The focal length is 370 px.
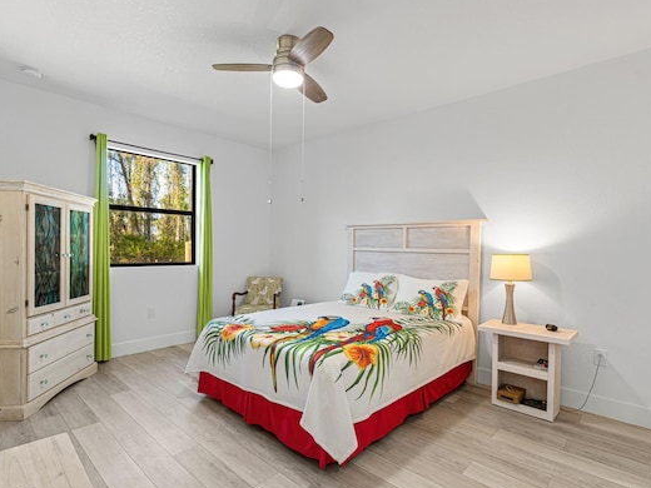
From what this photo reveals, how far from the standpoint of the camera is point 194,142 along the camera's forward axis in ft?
15.5

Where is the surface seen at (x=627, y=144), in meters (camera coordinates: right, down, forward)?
(2.30, -0.76, 2.90)

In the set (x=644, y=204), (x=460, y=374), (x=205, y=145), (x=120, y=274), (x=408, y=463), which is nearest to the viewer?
(x=408, y=463)

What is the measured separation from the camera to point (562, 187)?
3.19m

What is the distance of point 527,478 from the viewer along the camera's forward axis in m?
2.10

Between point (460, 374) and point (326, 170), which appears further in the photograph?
point (326, 170)

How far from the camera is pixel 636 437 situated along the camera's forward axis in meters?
2.62

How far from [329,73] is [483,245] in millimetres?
2119

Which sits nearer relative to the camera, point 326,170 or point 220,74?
point 220,74

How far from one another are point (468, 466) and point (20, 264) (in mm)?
3364

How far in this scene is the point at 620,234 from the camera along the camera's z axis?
9.57ft

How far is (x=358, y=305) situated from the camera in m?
3.93

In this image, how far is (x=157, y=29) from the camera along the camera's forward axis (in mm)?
2513

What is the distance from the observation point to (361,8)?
7.59 ft

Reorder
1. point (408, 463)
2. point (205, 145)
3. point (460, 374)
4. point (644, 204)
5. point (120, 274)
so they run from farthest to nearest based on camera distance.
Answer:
1. point (205, 145)
2. point (120, 274)
3. point (460, 374)
4. point (644, 204)
5. point (408, 463)

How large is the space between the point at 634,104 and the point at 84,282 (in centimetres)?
485

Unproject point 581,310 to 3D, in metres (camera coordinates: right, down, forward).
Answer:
(2.07, 0.55, 3.07)

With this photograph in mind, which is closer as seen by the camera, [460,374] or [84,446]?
[84,446]

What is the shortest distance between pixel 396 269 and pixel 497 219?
115 centimetres

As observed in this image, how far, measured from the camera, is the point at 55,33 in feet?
8.37

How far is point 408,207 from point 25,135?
12.6 feet

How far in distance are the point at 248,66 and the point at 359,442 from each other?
2513 mm

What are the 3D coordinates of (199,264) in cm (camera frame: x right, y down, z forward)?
(-164, 27, 478)
